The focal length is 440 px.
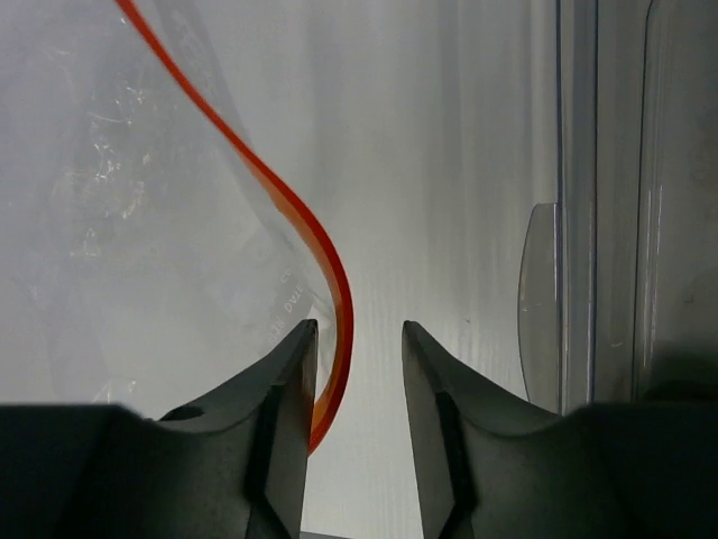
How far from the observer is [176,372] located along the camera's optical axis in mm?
320

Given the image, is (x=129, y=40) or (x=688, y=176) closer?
(x=688, y=176)

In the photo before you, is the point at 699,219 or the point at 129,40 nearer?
the point at 699,219

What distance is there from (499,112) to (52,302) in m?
0.342

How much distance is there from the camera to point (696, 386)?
216 mm

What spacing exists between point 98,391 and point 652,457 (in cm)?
39.2

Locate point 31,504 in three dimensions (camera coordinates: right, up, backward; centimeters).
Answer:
(-2.2, -1.5, -2.9)

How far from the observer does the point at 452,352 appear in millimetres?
271

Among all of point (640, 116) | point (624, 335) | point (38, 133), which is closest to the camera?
point (640, 116)

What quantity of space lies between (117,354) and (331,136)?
0.752 feet

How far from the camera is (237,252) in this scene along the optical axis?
0.288 meters

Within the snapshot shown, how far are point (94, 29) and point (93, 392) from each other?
0.259 metres

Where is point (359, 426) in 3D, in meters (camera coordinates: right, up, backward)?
(-0.003, -0.103, -0.297)

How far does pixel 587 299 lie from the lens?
0.809 ft

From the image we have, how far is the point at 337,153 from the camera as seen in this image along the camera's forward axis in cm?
26.0

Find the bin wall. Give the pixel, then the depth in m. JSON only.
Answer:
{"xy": [578, 225], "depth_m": 0.239}

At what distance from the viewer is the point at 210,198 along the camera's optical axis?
283 millimetres

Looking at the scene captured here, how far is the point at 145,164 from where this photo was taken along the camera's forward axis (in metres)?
0.288
